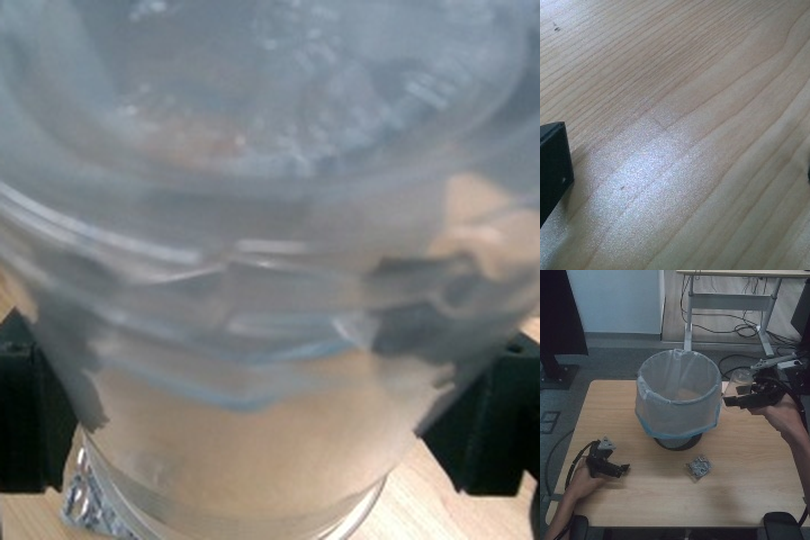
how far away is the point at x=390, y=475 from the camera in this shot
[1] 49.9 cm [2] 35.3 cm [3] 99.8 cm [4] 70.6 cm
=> 2
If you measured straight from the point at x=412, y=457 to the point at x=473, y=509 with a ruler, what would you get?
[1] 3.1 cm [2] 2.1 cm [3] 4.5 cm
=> 3
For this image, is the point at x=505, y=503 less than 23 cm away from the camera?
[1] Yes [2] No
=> 2
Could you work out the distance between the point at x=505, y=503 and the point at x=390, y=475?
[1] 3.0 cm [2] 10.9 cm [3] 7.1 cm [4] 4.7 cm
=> 3
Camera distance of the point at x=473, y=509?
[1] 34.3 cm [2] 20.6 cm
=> 1
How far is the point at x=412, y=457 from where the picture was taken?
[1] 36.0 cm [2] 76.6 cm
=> 1
